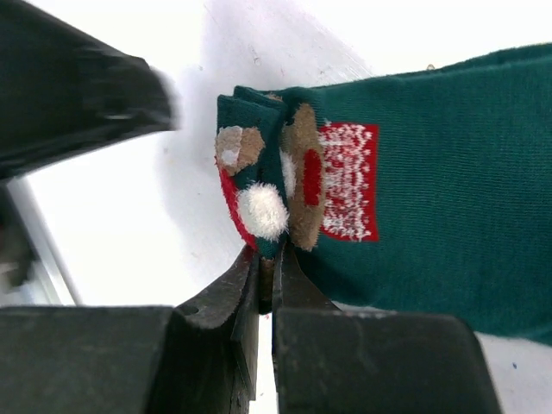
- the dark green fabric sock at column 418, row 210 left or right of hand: right
